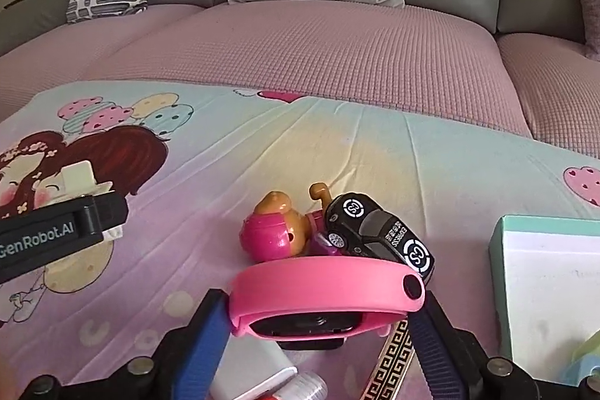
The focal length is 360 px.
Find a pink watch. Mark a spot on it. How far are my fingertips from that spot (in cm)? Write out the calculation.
Where the fingertips would meet: at (318, 300), depth ≈ 12.9 cm
Pink watch: at (304, 296), depth ≈ 9.3 cm
Ahead = object depth - fingertip depth = 9.3 - 12.9 = -3.6 cm
Right of the fingertips ≈ -0.4 cm
Down from the fingertips ≈ -1.2 cm
Straight-line distance = √(ahead² + right² + down²) = √((-3.6)² + (-0.4)² + (-1.2)²) = 3.8 cm
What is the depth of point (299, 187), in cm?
27.0
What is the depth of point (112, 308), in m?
0.197
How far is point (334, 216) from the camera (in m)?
0.194
